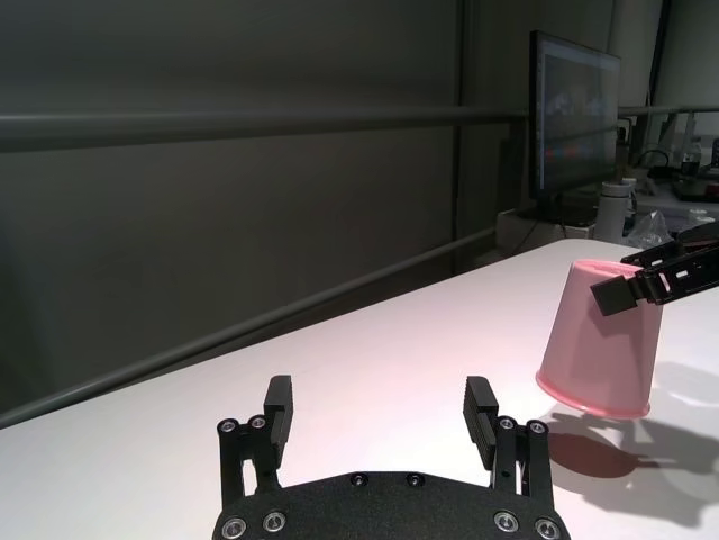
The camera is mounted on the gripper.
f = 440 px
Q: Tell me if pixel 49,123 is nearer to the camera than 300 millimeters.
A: no
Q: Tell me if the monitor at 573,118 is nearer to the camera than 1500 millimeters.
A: yes
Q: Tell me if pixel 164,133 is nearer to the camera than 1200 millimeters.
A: yes
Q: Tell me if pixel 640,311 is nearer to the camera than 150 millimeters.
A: no
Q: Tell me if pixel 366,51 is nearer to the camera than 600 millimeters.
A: no
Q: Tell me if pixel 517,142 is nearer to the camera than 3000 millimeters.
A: yes
